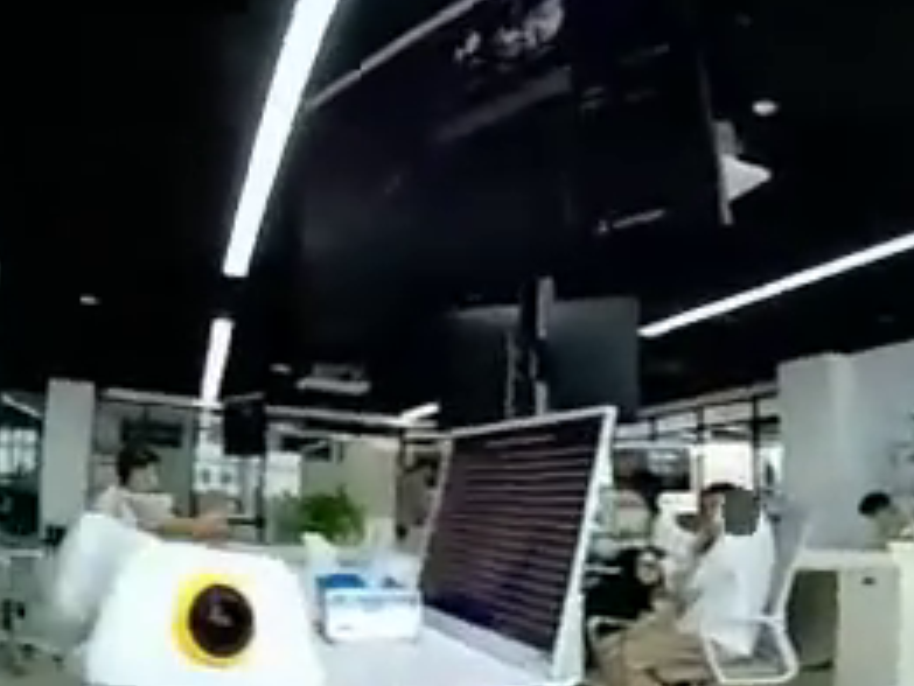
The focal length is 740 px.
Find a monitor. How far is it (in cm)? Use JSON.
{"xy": [509, 533], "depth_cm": 73.8}
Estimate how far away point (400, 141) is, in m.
0.842
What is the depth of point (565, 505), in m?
0.663
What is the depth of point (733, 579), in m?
2.483
